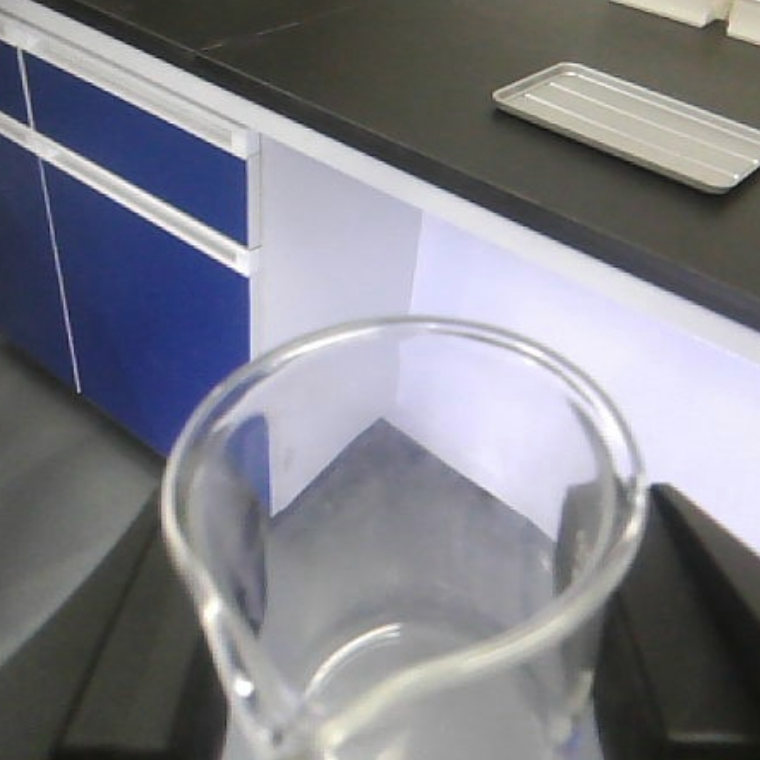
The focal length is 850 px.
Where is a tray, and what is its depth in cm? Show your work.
Position in the image: (709, 151)
Edge pixels: (517, 81), (755, 169)
Size in the image = √((755 − 517)² + (169 − 81)²) = 254 px
Actual size ≈ 23.5 cm
Depth = focal length × actual size ÷ size in the image = 850 × 23.5 ÷ 254 = 78.6 cm
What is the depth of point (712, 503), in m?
1.150
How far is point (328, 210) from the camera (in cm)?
103.6
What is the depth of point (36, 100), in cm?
109.4
